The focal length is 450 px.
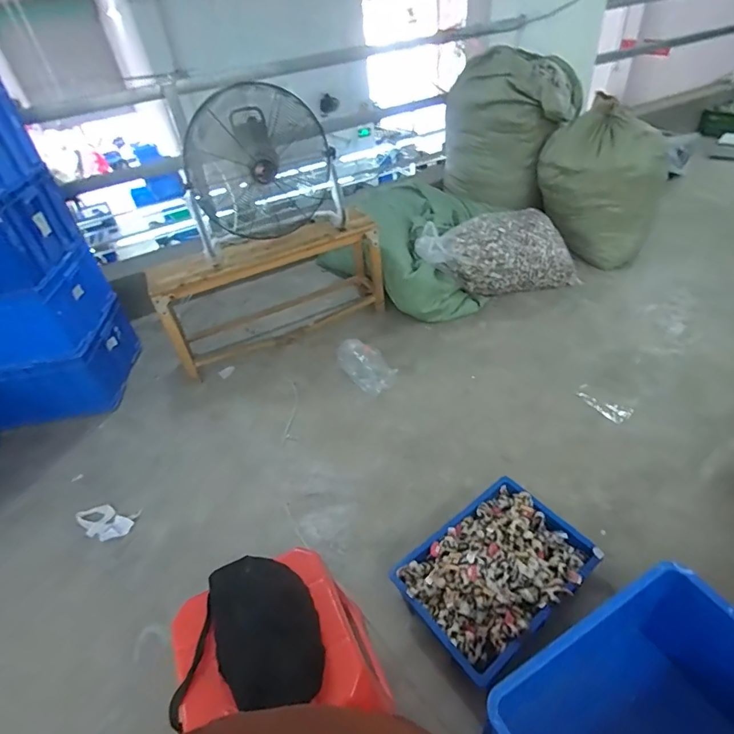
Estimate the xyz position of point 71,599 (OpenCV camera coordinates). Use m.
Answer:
(-0.889, 0.697, 1.339)

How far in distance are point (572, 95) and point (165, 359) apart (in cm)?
245.8

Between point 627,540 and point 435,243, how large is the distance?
1316mm

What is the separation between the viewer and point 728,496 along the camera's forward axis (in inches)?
46.45

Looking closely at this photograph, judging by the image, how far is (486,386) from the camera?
1797 mm

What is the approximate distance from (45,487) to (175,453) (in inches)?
19.01

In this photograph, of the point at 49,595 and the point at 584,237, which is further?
the point at 584,237

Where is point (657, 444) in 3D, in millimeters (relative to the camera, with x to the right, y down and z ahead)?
(1017, 272, 1557)

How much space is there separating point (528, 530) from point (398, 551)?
0.38 metres

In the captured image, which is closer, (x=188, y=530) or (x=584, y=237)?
(x=188, y=530)

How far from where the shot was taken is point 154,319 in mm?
2416

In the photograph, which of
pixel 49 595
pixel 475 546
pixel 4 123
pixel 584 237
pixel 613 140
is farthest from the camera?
pixel 584 237

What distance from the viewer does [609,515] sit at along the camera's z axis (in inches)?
51.02

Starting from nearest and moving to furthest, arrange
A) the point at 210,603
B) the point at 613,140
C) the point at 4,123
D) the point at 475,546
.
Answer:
1. the point at 210,603
2. the point at 475,546
3. the point at 4,123
4. the point at 613,140

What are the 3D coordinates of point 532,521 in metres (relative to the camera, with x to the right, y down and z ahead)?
(0.441, 0.411, 1.185)

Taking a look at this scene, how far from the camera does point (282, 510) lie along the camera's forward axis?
1.43 meters

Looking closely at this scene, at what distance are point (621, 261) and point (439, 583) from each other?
2.01 meters

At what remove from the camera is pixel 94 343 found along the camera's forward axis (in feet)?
6.20

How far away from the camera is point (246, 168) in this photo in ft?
5.76

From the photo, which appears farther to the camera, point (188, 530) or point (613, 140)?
point (613, 140)

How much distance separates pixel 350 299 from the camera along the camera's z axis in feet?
7.49

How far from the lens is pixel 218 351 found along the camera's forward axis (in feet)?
6.92

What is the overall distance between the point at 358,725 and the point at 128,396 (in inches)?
76.83
